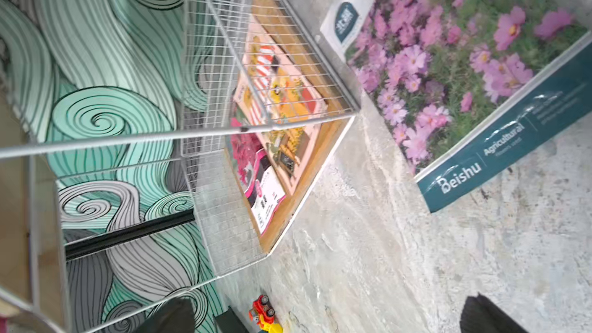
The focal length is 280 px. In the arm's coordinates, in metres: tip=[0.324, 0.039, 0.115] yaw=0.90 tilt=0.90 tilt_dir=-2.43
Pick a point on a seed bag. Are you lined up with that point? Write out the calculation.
Seed bag: at (470, 46)
Going straight down, the gripper lands at: (482, 202)
Gap right in the picture ≈ -0.018 m
Gap up in the picture ≈ 0.080 m
Picture right, in the arm's axes = (cos(yaw), sin(yaw)) = (cos(0.90), sin(0.90)) = (0.622, 0.783)
Picture up, in the arm's axes = (-sin(yaw), cos(yaw)) = (-0.783, 0.622)
Move = gap right × picture right + gap up × picture up = -0.018 × (0.622, 0.783) + 0.080 × (-0.783, 0.622) = (-0.074, 0.036) m
Target = tip + move = (0.324, 0.039) + (-0.074, 0.036) = (0.250, 0.075) m
Distance to move = √((-0.074)² + 0.036²) = 0.082 m
Lined up (within 0.02 m)? 0.082 ≥ 0.02, so no
